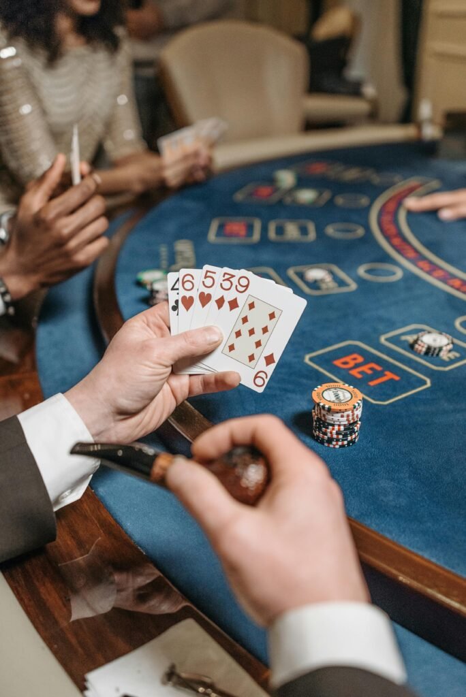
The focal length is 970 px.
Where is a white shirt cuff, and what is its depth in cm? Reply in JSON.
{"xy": [334, 641], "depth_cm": 60.9}
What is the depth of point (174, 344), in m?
0.842
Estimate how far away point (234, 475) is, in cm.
68.3
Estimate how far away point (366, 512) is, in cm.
78.9
